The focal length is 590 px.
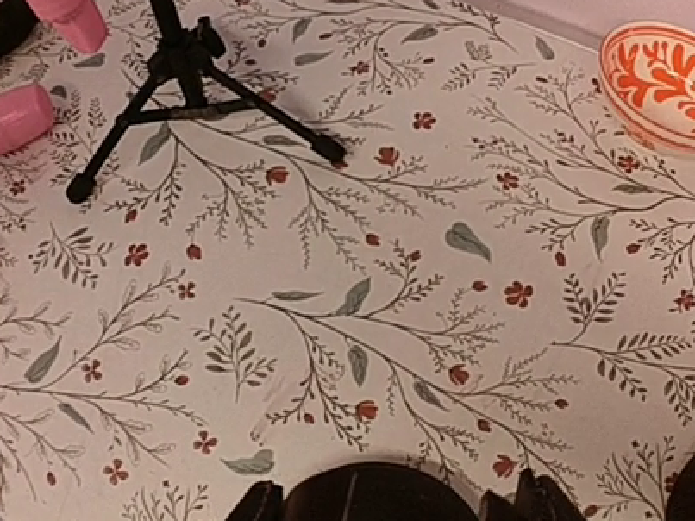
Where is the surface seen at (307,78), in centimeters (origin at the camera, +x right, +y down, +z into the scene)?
(-3.1, -13.5, 42.4)

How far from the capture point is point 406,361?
31.7cm

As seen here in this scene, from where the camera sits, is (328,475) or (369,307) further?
(369,307)

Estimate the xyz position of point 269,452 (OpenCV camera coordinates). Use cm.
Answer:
(-4.1, 10.1, 29.7)

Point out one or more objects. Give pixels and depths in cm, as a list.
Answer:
- black tripod stand [176, 71]: 34.9 cm
- orange bowl [676, 83]: 37.3 cm

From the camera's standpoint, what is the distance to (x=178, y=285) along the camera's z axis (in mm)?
348

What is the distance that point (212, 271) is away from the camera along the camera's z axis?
351 mm

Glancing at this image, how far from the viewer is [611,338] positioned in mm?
312

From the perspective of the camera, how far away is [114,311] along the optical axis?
34.1 centimetres

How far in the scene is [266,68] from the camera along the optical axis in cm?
43.3

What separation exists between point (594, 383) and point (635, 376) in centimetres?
2.6

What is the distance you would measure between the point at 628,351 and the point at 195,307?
0.827ft

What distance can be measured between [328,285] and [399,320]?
0.046 m

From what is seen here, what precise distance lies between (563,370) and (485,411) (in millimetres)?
50

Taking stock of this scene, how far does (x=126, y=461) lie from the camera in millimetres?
298

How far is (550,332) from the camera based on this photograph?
0.317 m

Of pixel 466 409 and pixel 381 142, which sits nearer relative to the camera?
pixel 466 409

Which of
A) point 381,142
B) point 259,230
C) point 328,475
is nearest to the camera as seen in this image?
point 328,475
